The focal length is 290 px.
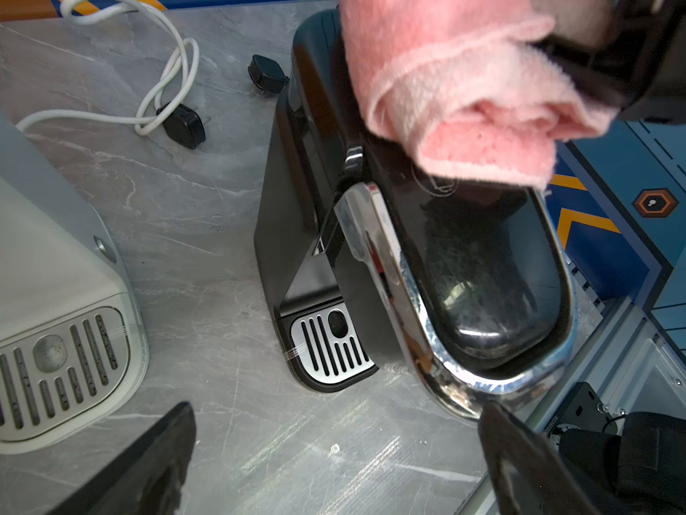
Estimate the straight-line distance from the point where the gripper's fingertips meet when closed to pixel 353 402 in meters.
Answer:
0.23

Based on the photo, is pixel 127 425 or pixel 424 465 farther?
pixel 424 465

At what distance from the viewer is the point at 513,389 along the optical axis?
0.11 metres

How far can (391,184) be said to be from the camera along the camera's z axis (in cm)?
11.4

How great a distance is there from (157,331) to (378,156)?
0.886ft

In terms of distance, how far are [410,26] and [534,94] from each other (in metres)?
0.05

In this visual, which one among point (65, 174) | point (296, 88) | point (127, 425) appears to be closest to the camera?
point (296, 88)

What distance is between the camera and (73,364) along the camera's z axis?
0.750 feet

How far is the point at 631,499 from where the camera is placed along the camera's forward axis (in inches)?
10.44

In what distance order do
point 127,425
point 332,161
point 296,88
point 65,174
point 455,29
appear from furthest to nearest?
point 65,174 > point 127,425 > point 296,88 > point 332,161 > point 455,29

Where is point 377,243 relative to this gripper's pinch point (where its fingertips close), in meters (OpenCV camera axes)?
(0.015, -0.054, 0.016)

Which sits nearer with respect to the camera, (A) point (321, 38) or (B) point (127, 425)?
(A) point (321, 38)

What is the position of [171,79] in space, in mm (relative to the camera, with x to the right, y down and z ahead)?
(-218, -212, 360)

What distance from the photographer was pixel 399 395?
1.079ft

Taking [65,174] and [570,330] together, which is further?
[65,174]

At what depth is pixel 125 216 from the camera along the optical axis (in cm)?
30.0

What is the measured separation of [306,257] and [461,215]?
0.10 meters

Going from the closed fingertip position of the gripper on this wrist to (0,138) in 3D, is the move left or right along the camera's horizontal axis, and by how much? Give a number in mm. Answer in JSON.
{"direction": "left", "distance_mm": 185}

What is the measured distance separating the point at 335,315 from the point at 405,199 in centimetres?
22.0

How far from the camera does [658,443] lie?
0.877 ft

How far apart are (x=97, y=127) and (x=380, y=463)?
18.23 inches

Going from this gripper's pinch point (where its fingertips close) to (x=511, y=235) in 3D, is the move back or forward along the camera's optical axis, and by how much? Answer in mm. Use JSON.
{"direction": "forward", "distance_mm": 27}

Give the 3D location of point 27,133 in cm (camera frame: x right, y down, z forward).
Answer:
(-33.2, -12.2, 29.5)

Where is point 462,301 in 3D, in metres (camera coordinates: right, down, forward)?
(0.045, 0.015, 0.109)

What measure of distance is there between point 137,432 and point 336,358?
0.18 metres

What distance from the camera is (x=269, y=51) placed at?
0.45 meters

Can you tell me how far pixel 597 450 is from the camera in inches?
12.47
